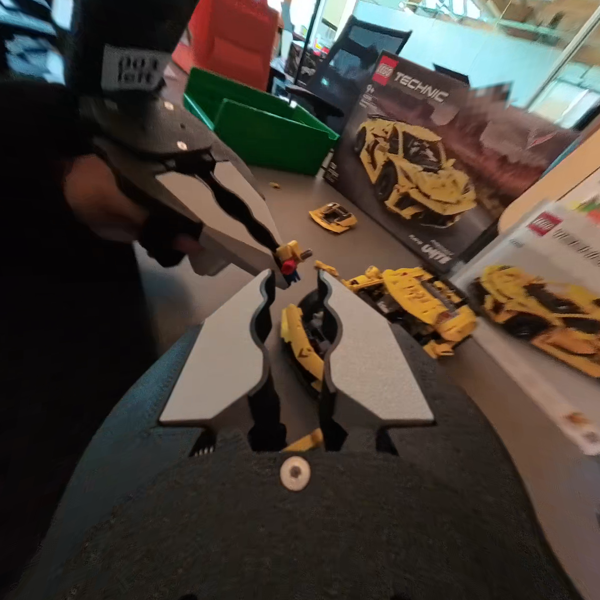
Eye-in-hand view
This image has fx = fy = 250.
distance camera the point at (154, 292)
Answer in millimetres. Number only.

238

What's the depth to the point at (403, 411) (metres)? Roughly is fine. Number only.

0.06

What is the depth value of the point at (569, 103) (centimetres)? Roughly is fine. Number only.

301

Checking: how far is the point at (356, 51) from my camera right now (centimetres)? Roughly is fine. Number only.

113

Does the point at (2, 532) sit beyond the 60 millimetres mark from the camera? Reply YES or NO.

YES.

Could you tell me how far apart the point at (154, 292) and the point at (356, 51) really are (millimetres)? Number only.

1468

